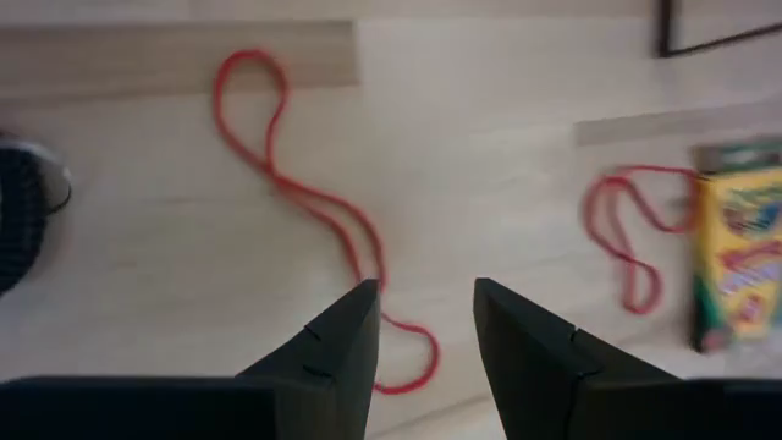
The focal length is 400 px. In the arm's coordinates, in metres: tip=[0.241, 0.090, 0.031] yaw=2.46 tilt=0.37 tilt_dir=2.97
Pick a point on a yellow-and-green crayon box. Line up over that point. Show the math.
Yellow-and-green crayon box: pixel (737, 256)
Where the gripper would land: (379, 251)
Gap right in the image: about 0.198 m
Gap up in the image: about -0.017 m
Image right, in the arm's axes = (cos(yaw), sin(yaw)) = (cos(2.46), sin(2.46)) = (-0.777, 0.630)
Image up, in the arm's axes = (-sin(yaw), cos(yaw)) = (-0.630, -0.777)
Move = gap right * image right + gap up * image up = 0.198 * (-0.777, 0.630) + (-0.017) * (-0.630, -0.777) = (-0.143, 0.138) m
New position = tip + move = (0.241, 0.090) + (-0.143, 0.138) = (0.098, 0.228) m
Distance to move = sqrt((-0.143)^2 + 0.138^2) = 0.199 m
Lined up to begin with (within 0.02 m)? 0.199 >= 0.02, so no
